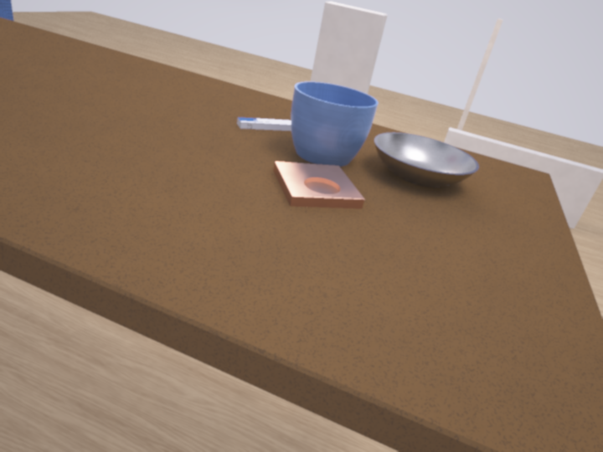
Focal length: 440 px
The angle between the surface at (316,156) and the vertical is 24°.
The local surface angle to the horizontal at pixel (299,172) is 0°.
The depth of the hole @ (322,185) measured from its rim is 5 millimetres.
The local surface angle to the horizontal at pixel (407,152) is 42°.
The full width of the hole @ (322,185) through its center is 35 millimetres.
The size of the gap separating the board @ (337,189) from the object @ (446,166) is 50 millimetres.
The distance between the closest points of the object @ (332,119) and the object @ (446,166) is 10 millimetres.
